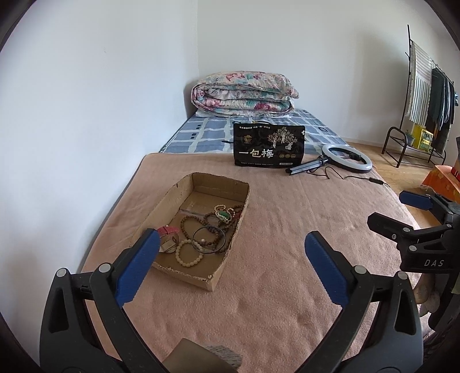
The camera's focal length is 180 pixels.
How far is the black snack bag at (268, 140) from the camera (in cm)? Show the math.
Real size ≈ 14.9 cm
Endpoints: (268, 167), (269, 122)
Apparent size = sqrt((269 - 268)^2 + (167 - 122)^2) = 45 px
Distance from the camera = focal length * real size / apparent size = 180 * 14.9 / 45 = 59.6 cm
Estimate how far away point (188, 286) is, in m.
0.272
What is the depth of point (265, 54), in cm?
129.6
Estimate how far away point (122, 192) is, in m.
0.492
